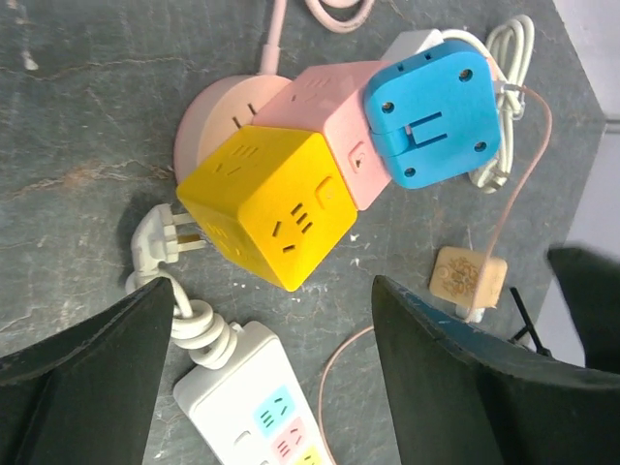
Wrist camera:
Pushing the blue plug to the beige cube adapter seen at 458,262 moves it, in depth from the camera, farther
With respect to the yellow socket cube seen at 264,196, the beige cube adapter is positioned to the right in the frame.
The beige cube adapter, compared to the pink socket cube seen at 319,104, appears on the right side in the image.
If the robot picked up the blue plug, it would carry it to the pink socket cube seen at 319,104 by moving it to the left in the frame.
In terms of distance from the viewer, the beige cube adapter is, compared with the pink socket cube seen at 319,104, farther.
